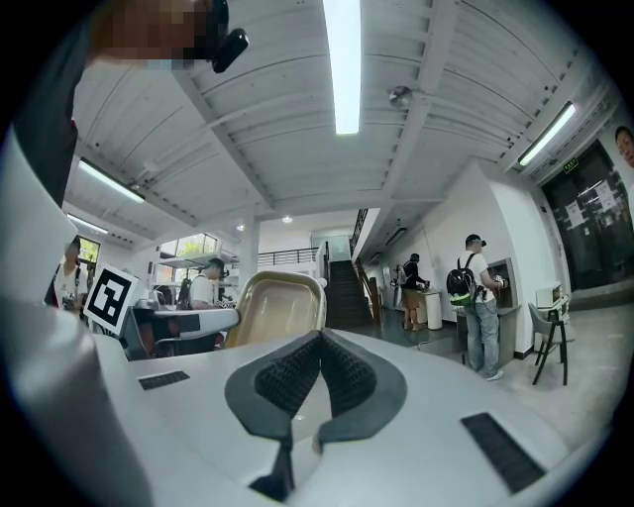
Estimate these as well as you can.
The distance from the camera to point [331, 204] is 262cm.
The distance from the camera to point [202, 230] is 297cm.
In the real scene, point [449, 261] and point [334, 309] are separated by 379cm, point to point.
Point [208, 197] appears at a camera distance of 237cm.
